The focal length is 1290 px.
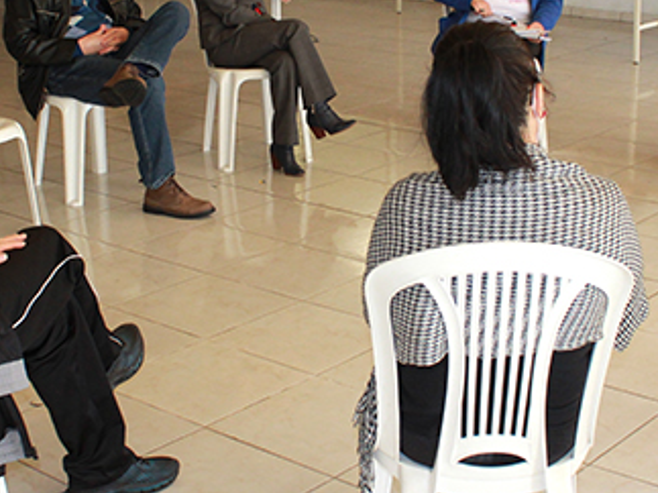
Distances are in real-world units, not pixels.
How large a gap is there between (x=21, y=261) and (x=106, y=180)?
2814 millimetres

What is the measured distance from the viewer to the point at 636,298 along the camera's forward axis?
2159mm

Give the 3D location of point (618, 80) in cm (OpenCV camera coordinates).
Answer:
(151, -86, 670)

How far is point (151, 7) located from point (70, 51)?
5284 mm

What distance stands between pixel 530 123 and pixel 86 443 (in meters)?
1.15

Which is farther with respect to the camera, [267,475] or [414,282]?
[267,475]

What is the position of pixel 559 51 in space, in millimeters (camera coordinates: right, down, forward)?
(1349, -1140, 7519)

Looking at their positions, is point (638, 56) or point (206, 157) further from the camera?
point (638, 56)

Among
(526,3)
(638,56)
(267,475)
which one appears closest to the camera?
(267,475)

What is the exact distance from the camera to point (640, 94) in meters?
6.35

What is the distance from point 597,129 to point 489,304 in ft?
12.8

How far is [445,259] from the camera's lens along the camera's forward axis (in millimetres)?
1856

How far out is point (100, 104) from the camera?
4.63 meters

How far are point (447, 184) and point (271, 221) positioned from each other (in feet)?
8.30

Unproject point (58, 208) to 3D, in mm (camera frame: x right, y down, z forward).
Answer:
(-995, -140, 4751)

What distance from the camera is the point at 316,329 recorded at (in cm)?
359

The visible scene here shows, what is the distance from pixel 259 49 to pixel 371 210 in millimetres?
831

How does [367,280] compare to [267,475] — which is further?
[267,475]

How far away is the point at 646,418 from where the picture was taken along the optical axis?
3.02 meters

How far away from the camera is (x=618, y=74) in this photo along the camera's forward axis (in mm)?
6861

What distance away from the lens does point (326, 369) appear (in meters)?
3.32

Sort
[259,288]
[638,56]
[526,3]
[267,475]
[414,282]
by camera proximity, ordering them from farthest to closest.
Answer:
[638,56] > [526,3] > [259,288] > [267,475] > [414,282]

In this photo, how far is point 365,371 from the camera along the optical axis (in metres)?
3.30
